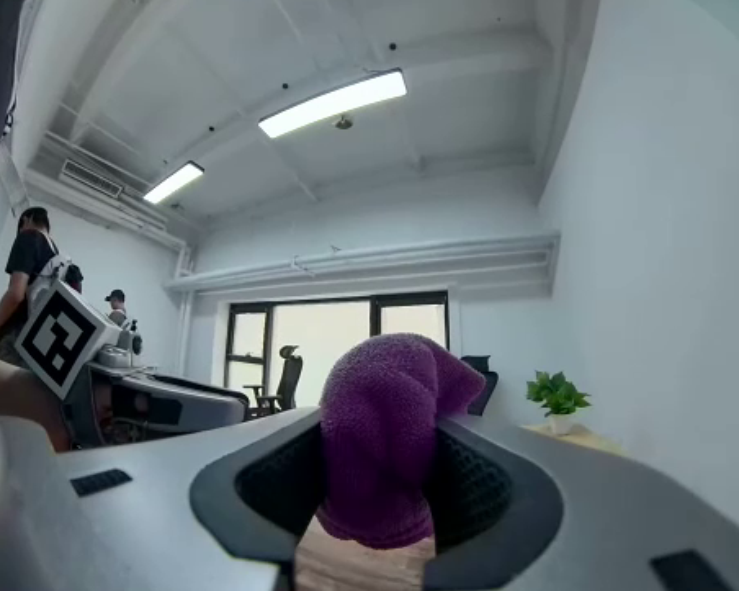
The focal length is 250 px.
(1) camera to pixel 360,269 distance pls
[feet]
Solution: about 9.6 ft
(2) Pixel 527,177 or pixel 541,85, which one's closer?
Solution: pixel 541,85
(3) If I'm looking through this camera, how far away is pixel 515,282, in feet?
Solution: about 7.5 ft
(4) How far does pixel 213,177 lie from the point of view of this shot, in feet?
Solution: about 9.8 ft
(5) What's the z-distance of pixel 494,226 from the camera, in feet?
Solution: about 7.7 ft
